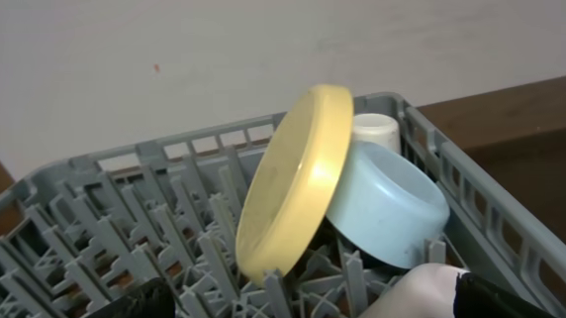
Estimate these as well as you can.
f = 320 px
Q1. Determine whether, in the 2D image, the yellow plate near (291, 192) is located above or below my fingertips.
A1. Above

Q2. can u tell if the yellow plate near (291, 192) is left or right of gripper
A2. Left

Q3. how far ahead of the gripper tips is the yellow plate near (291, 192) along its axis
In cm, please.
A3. 11 centimetres

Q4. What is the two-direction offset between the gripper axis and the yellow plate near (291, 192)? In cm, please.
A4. 1 centimetre left; 3 centimetres down

